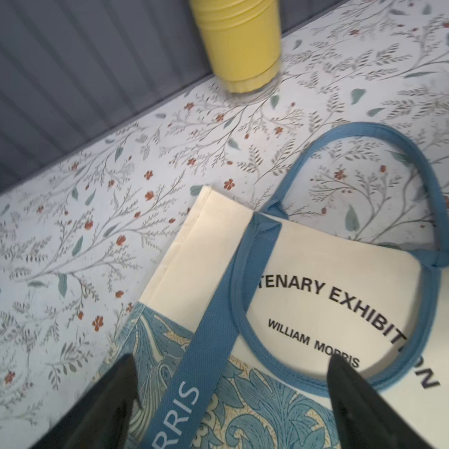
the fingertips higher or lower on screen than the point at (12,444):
higher
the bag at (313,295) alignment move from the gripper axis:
right: 3.3 inches, then down: 3.4 inches
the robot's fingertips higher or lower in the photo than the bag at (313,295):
lower
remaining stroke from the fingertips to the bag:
5.2 inches
